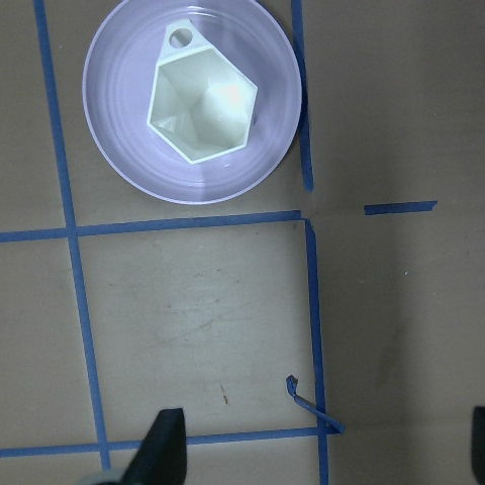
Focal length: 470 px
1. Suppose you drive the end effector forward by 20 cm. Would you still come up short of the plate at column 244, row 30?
yes
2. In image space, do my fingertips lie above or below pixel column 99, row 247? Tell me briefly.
In the photo, the fingertips are below pixel column 99, row 247.
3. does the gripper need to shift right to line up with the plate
no
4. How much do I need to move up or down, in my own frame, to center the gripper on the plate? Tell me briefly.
22.6 cm up relative to the gripper axis.
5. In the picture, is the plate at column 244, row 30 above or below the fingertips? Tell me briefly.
The plate at column 244, row 30 appears above the fingertips in the picture.
